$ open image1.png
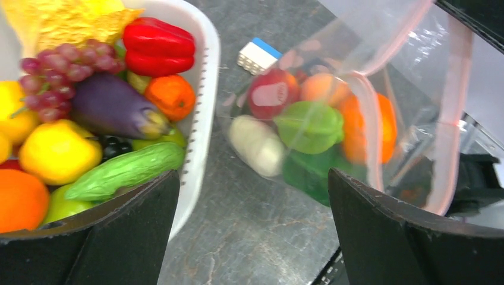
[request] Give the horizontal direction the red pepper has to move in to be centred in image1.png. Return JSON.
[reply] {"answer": "right"}
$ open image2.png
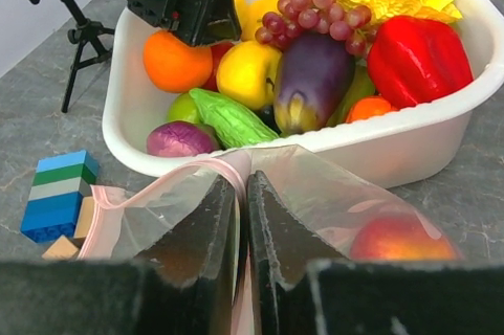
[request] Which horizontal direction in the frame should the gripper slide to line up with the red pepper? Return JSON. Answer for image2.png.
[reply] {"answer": "right"}
